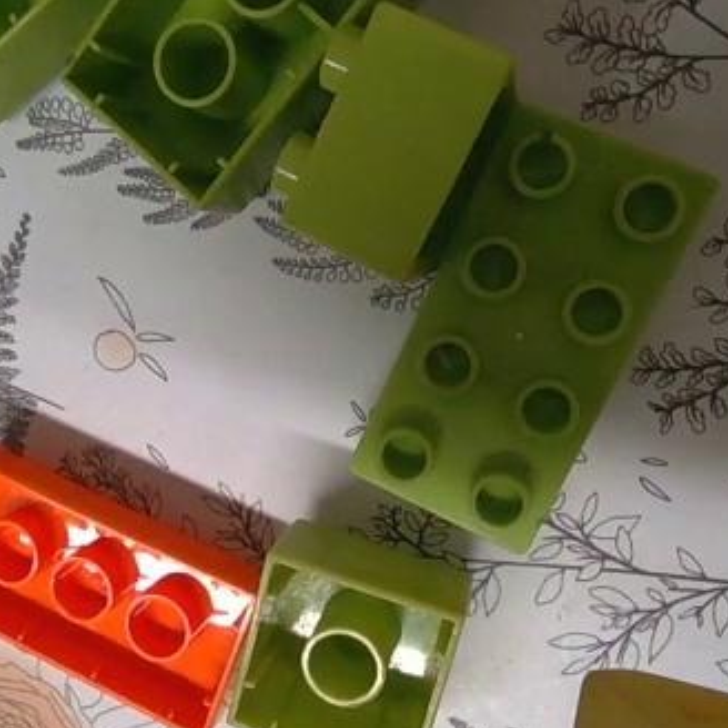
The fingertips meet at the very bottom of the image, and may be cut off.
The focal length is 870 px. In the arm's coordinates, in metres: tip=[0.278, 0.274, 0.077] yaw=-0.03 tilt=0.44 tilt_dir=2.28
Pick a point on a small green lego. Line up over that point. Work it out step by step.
Small green lego: pixel (356, 631)
Spot straight below the gripper: (359, 583)
Offset right in the picture ≈ -0.001 m
Offset up in the picture ≈ -0.007 m
Picture right, in the arm's axes = (cos(yaw), sin(yaw)) = (cos(-0.03), sin(-0.03)) = (1.000, -0.030)
Picture up, in the arm's axes = (-sin(yaw), cos(yaw)) = (0.030, 1.000)
Move = offset right * picture right + offset up * picture up = -0.001 * (1.000, -0.030) + (-0.007) * (0.030, 1.000) = (-0.001, -0.007) m
Goal = tip + move = (0.278, 0.274) + (-0.001, -0.007) = (0.277, 0.267) m
Distance to move = sqrt((-0.001)^2 + (-0.007)^2) = 0.007 m
Lined up before the move (within 0.02 m)? 0.007 < 0.02, so yes
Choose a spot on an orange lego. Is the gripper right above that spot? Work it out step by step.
Orange lego: pixel (74, 575)
Spot straight below the gripper: (359, 583)
Offset right in the picture ≈ -0.058 m
Offset up in the picture ≈ -0.008 m
Picture right, in the arm's axes = (cos(yaw), sin(yaw)) = (cos(-0.03), sin(-0.03)) = (1.000, -0.030)
Picture up, in the arm's axes = (-sin(yaw), cos(yaw)) = (0.030, 1.000)
Move = offset right * picture right + offset up * picture up = -0.058 * (1.000, -0.030) + (-0.008) * (0.030, 1.000) = (-0.058, -0.006) m
Goal = tip + move = (0.278, 0.274) + (-0.058, -0.006) = (0.220, 0.268) m
Distance to move = sqrt((-0.058)^2 + (-0.006)^2) = 0.058 m
Lined up (within 0.02 m)? 0.058 >= 0.02, so no
